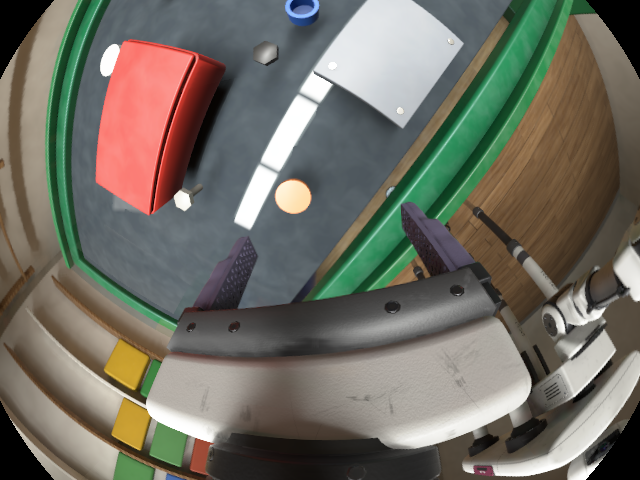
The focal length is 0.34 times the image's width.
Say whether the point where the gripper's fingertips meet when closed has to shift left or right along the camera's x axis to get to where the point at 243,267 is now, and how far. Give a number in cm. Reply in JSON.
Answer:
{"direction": "left", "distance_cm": 5.4}

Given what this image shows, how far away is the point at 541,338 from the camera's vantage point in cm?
176.7

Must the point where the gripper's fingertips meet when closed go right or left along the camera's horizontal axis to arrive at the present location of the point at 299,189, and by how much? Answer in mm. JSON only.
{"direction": "left", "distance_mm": 32}

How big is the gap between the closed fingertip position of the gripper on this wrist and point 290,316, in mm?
95

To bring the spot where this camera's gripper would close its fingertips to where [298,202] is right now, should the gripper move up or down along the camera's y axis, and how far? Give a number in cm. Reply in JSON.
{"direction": "up", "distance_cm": 4.9}

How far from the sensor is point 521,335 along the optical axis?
510 mm

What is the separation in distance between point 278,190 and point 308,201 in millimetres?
47

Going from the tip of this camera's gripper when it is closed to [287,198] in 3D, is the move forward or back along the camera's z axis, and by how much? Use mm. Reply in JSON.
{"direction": "forward", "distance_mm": 156}

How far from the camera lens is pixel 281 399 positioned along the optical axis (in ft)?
0.131

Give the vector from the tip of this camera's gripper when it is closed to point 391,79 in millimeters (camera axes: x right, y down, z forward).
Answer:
(87, -197, 57)

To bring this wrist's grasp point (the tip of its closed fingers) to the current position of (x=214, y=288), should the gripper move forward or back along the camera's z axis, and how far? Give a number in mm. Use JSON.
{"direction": "back", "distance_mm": 46}

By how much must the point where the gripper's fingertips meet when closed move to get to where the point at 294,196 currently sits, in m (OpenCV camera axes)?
(-0.040, -0.057, 0.154)

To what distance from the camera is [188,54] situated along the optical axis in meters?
0.131

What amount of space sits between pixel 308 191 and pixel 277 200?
48 mm

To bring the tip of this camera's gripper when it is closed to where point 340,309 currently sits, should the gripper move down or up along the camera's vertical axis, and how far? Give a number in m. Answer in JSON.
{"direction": "down", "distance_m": 0.027}

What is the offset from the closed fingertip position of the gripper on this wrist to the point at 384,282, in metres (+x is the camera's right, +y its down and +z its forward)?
(0.123, 0.089, 0.252)

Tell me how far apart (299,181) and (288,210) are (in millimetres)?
49

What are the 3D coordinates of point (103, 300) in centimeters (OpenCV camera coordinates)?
(-231.6, 64.7, 140.7)

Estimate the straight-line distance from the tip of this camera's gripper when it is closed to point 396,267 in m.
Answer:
0.276

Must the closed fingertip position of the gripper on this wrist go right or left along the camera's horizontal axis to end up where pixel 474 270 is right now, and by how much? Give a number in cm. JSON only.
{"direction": "right", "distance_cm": 5.9}
